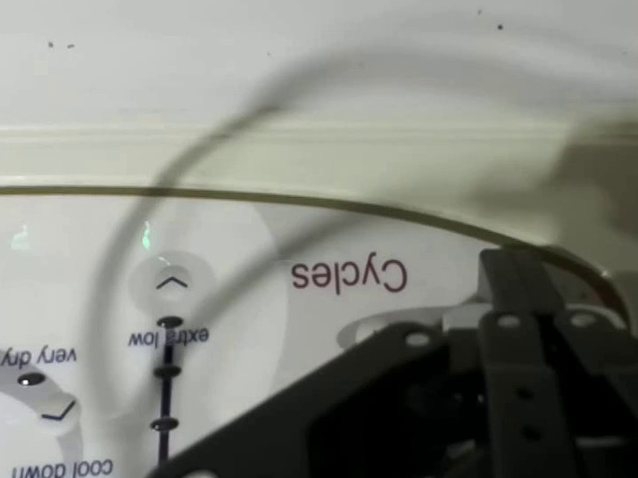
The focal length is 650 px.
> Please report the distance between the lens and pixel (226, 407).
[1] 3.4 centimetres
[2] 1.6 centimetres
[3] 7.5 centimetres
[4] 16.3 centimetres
4
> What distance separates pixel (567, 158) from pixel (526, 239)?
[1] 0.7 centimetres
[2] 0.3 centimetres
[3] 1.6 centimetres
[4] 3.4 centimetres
4
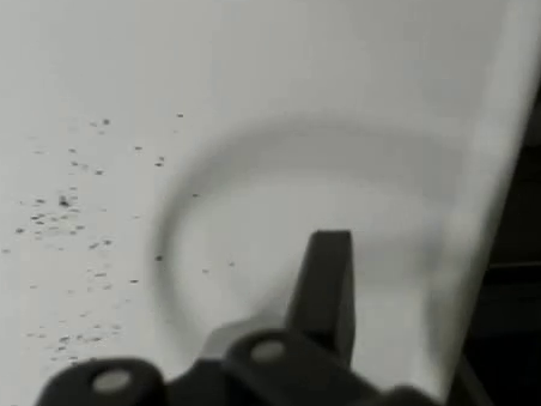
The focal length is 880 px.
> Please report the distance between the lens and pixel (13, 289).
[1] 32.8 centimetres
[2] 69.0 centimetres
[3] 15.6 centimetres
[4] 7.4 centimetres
1
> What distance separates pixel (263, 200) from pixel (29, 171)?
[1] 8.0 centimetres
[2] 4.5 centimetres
1
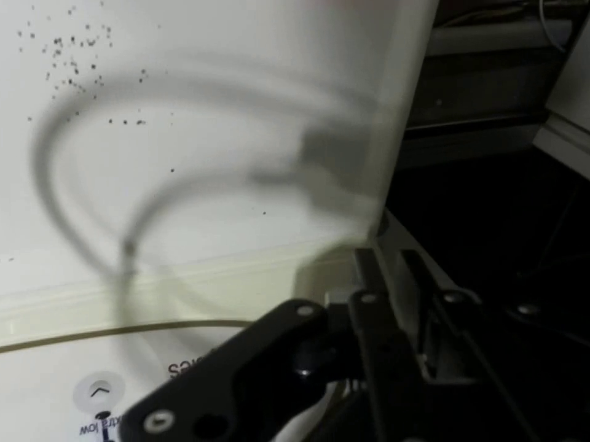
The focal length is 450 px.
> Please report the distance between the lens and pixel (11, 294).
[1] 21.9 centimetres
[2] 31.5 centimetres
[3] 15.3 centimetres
1
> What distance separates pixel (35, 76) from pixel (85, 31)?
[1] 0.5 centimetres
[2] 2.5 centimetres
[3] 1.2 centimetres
2
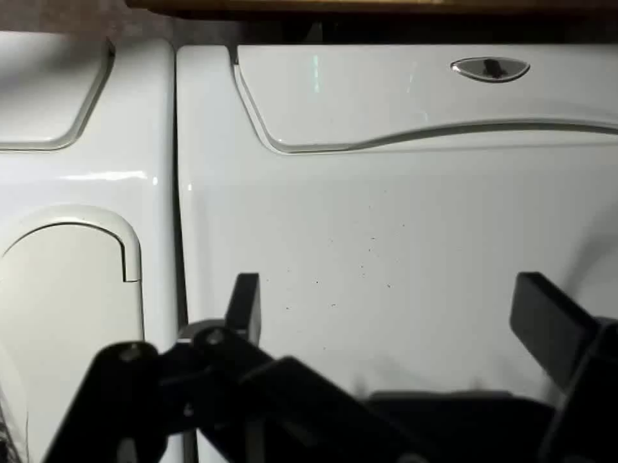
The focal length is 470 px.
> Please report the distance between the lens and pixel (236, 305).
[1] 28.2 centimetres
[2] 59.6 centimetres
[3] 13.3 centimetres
3
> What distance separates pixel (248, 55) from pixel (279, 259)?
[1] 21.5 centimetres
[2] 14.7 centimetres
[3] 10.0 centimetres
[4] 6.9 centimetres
1
